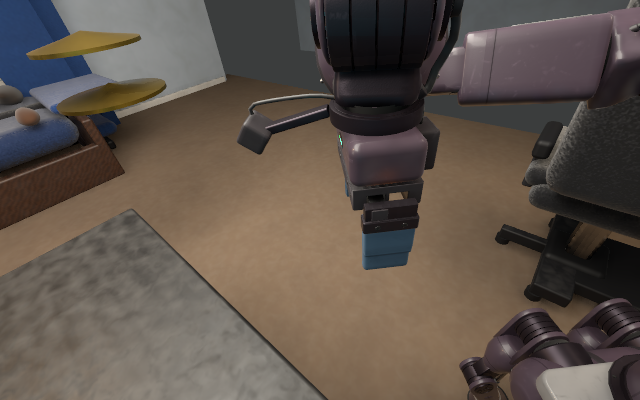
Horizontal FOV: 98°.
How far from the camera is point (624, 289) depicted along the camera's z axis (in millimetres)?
1210

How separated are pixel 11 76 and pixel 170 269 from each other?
141.27 inches

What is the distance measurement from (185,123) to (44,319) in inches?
128.53

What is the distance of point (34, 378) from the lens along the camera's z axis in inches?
20.73

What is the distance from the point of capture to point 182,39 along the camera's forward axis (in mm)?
4113

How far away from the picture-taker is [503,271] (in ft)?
4.780

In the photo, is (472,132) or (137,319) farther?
(472,132)

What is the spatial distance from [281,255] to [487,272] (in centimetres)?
112.5

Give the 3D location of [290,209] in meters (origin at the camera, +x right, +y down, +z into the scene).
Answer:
(-0.211, 0.068, 2.004)

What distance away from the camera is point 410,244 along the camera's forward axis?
0.731ft

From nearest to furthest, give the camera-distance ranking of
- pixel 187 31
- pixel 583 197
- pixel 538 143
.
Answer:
pixel 583 197 < pixel 538 143 < pixel 187 31

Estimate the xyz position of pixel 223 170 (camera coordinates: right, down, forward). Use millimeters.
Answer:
(-863, -264, 2509)

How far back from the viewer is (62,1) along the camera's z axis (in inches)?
121.87

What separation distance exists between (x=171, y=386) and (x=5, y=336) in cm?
42.6

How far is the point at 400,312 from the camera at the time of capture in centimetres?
133.8

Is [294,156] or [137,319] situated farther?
[294,156]

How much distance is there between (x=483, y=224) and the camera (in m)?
1.722

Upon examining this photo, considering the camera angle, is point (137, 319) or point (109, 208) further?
point (109, 208)

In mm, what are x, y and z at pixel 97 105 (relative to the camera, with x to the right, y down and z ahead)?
(-890, -378, 1123)

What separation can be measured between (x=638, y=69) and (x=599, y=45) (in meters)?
0.057

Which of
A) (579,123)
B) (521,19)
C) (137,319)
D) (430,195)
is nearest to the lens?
(137,319)

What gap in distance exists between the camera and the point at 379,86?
0.608ft

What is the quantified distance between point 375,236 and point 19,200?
9.989 feet
